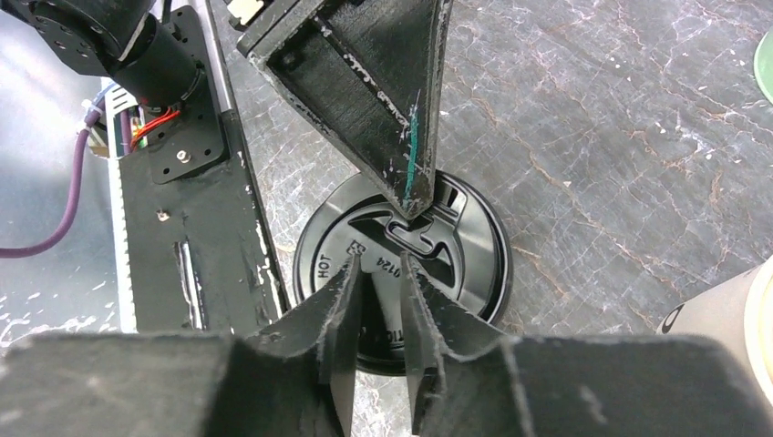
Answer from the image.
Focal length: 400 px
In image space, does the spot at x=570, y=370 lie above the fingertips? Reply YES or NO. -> NO.
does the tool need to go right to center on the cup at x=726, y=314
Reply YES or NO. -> YES
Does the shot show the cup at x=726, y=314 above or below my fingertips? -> In the shot, the cup at x=726, y=314 is below the fingertips.
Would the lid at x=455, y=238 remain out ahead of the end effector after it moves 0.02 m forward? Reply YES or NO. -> NO
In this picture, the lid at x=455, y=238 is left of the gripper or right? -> That's right.
